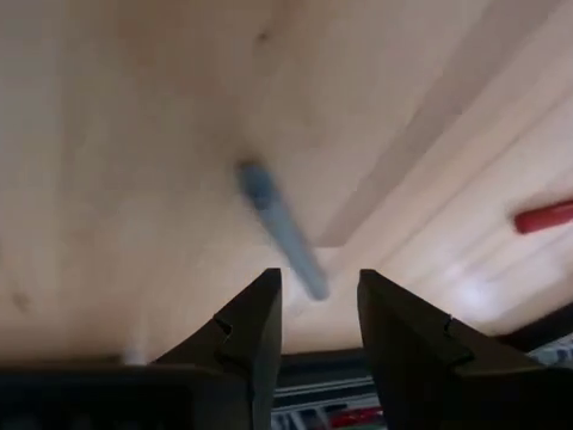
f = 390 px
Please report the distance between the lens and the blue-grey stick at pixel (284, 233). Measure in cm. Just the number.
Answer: 12.5
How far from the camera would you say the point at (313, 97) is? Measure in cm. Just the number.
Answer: 8.5
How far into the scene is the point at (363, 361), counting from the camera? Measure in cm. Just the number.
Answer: 26.4
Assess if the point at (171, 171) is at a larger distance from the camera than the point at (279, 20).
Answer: yep
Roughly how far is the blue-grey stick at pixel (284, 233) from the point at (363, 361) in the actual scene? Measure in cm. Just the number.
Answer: 17.6
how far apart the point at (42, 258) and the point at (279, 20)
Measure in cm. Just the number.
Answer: 9.3
